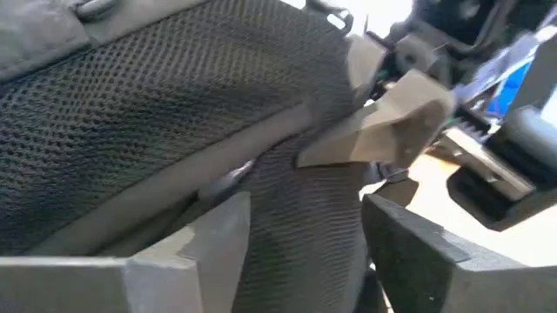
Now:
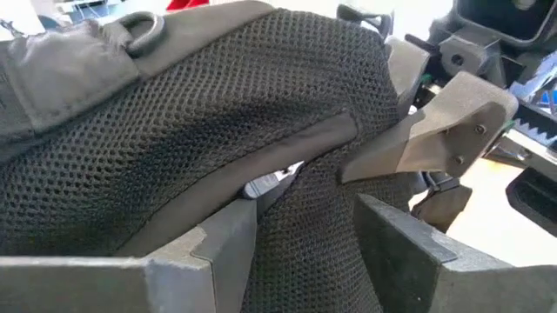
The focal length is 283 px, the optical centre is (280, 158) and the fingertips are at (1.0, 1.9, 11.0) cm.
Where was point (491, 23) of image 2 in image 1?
[442, 28]
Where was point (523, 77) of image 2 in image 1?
[464, 80]
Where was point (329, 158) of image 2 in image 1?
[286, 146]
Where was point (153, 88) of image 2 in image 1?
[104, 57]
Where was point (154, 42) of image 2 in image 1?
[108, 7]
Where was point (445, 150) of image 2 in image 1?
[395, 143]
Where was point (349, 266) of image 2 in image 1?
[301, 247]
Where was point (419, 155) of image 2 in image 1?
[370, 145]
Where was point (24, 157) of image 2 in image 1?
out of view
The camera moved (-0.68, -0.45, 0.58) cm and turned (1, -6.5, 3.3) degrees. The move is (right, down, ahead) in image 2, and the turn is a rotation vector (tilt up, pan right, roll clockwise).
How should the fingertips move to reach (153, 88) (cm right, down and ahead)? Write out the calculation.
Same point in image 1: (104, 57)
Lens distortion: small, but the parallax is too slight for a reliable depth
Depth by eye ≈ 9.6 cm
Right of the camera = (x - centre x) * depth / focal length = (153 - 280) * 9.6 / 283 = -4.3 cm
Down from the camera = (y - centre y) * depth / focal length = (88 - 158) * 9.6 / 283 = -2.4 cm
Offset = (right, down, depth) - fingertips = (-4.3, -2.4, 9.6) - (1.0, 1.9, 11.0) = (-5.3, -4.3, -1.4) cm
If I closed now, would that point be between the fingertips? no
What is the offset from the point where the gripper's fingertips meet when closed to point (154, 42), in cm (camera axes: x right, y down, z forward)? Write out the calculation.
Same point in image 1: (108, 7)
Lens distortion: small, but the parallax is too slight for a reliable depth
Depth by eye ≈ 10.2 cm
Right of the camera = (x - centre x) * depth / focal length = (154 - 280) * 10.2 / 283 = -4.5 cm
Down from the camera = (y - centre y) * depth / focal length = (42 - 158) * 10.2 / 283 = -4.2 cm
Offset = (right, down, depth) - fingertips = (-4.5, -4.2, 10.2) - (1.0, 1.9, 11.0) = (-5.5, -6.1, -0.8) cm
If I closed now, would that point be between the fingertips? no
